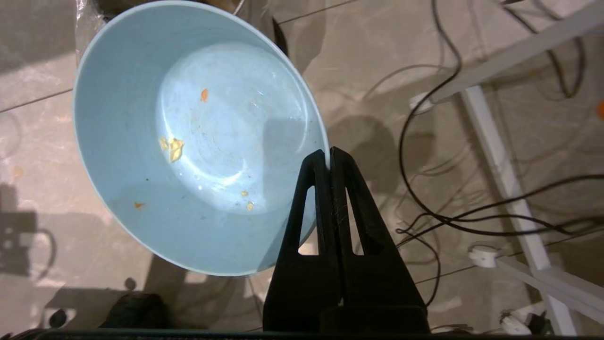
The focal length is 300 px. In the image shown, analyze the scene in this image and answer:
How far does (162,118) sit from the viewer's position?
0.564 feet

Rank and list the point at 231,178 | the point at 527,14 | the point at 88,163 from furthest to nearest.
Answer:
the point at 527,14 → the point at 231,178 → the point at 88,163

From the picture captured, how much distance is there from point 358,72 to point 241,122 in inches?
20.24

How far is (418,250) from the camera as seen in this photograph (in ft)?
2.115

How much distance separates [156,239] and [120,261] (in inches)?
23.82

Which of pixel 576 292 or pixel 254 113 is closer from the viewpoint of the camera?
pixel 254 113

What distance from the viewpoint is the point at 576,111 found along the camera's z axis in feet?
2.098

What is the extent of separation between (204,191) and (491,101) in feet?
2.148

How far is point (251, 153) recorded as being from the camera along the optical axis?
18.1cm

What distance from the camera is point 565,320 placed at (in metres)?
0.484

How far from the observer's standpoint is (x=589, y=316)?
404 mm

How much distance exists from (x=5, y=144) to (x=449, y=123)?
0.949 m

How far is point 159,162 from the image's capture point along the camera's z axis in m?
0.175

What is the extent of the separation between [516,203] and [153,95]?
0.556 meters

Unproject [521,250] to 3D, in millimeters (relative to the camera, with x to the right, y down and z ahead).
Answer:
(466, 172, 652)

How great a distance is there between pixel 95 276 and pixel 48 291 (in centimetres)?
11.2

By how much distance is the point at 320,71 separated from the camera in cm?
63.7

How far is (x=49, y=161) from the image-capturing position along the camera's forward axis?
0.650m

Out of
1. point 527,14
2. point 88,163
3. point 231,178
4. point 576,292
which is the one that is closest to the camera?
point 88,163

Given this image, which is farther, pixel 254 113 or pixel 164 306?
pixel 164 306

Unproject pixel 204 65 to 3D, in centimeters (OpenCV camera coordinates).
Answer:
(-5.3, -5.5, 16.0)

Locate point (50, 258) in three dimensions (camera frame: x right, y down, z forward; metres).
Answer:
(-0.554, 0.192, 0.655)

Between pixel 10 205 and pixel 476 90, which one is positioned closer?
pixel 476 90
